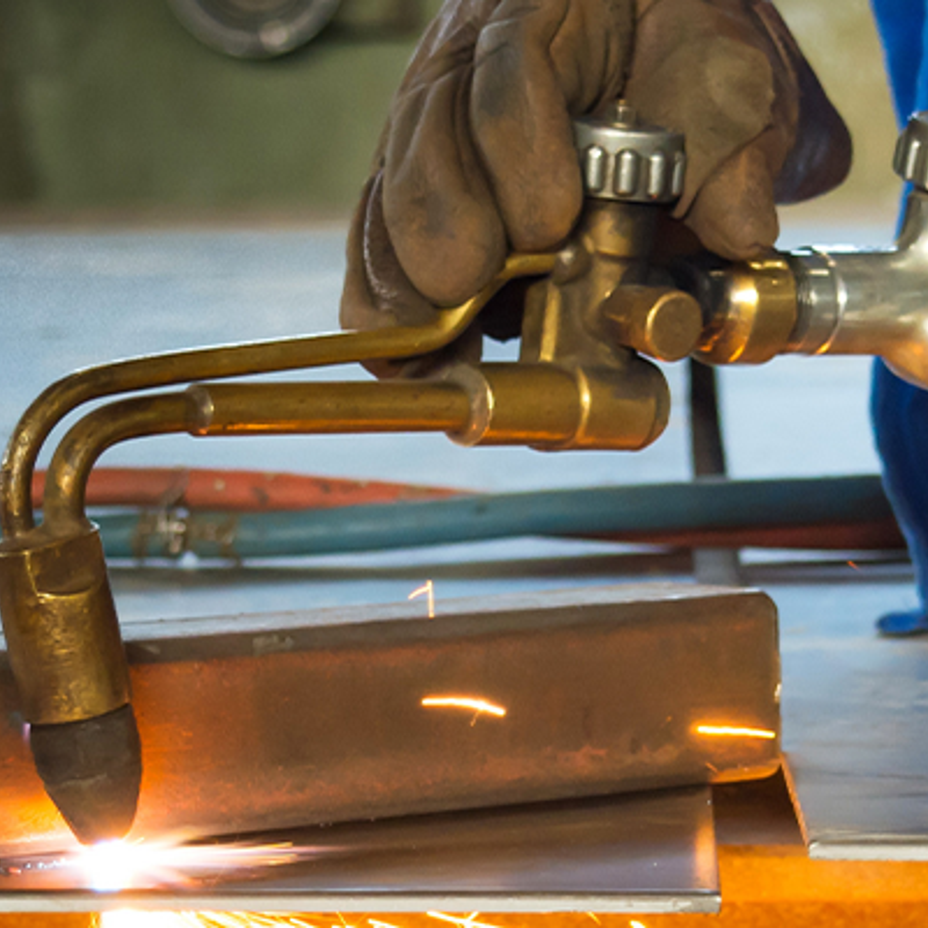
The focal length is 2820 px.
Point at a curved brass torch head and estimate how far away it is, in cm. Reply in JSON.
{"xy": [70, 673], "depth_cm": 57.1}
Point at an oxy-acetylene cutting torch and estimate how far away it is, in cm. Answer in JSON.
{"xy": [613, 381], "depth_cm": 63.3}
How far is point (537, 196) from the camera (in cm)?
61.2
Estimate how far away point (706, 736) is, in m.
0.669
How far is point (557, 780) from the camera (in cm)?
65.8
